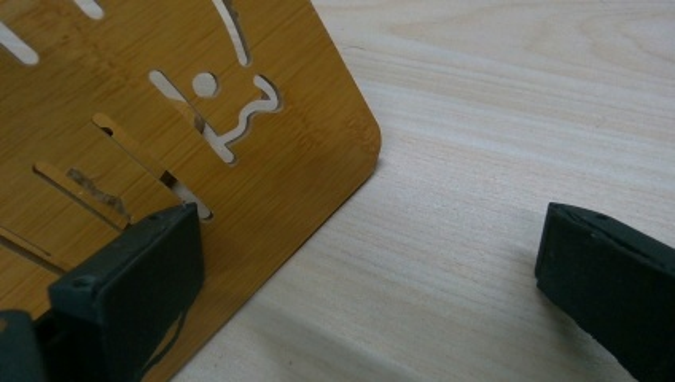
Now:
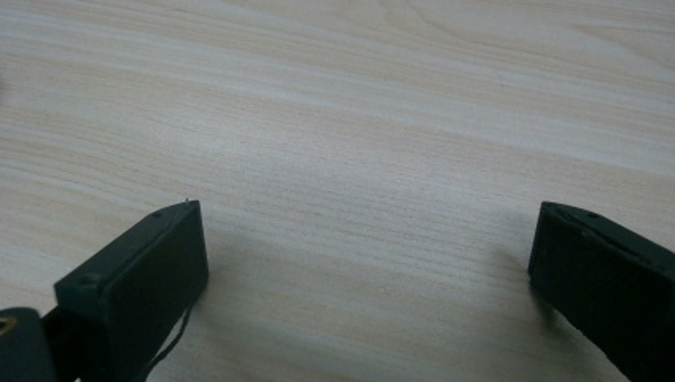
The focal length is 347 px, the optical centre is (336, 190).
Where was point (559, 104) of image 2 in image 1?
out of view
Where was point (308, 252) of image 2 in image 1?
[517, 328]
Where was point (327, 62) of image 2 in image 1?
[520, 105]
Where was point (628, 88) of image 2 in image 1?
out of view
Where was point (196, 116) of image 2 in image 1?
[383, 162]
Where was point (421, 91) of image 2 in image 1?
[645, 142]
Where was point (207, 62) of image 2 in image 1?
[389, 103]
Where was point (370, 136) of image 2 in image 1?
[581, 195]
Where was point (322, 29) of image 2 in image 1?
[511, 66]
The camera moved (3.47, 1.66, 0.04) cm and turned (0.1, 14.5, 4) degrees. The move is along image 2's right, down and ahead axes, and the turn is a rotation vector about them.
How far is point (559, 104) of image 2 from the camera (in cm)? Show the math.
In image 1: out of view, so can't triangulate
Estimated depth ≈ 12.7 cm
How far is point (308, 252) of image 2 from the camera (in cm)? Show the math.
In image 1: (517, 328)
Lens distortion: small
Without the rotation = (517, 328) rotated by (-0.1, -14.5, -4) degrees = (425, 307)
Shift in x = 425 − 308 = 117 px
Pixels from centre = 425 − 336 = 89 px
Depth = (focal length × move right − pixels from centre × move ahead) ÷ shift = (347 × 3.47 − 89 × 0.04) ÷ 117 = (1204.09 − 3.56) ÷ 117 = 1200.53 ÷ 117 = 10.3 cm
